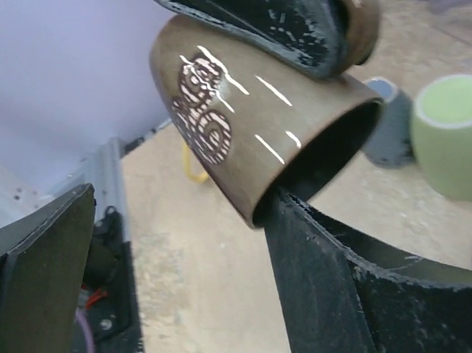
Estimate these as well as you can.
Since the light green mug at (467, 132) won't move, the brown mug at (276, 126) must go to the right in the image to meet it.
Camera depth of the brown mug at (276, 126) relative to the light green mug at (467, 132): closer.
